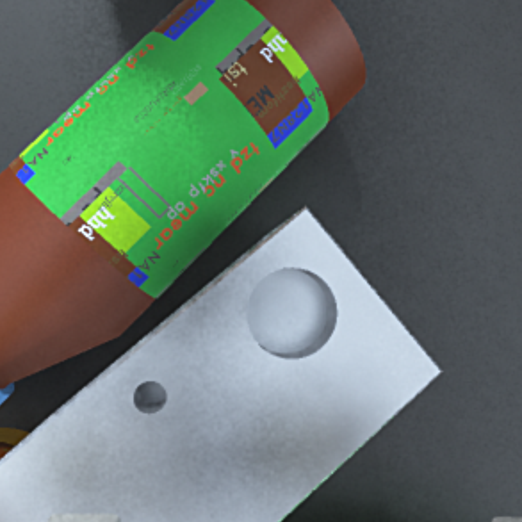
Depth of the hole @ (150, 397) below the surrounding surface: 1.1 cm
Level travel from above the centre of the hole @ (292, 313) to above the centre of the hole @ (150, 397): 3.0 cm
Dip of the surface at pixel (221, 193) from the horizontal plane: 50°
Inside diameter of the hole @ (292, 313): 1.7 cm
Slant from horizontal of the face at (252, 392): 0°
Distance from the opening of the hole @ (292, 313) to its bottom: 1.0 cm
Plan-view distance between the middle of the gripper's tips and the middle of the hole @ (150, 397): 2.7 cm
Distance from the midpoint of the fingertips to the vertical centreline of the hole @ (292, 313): 3.0 cm
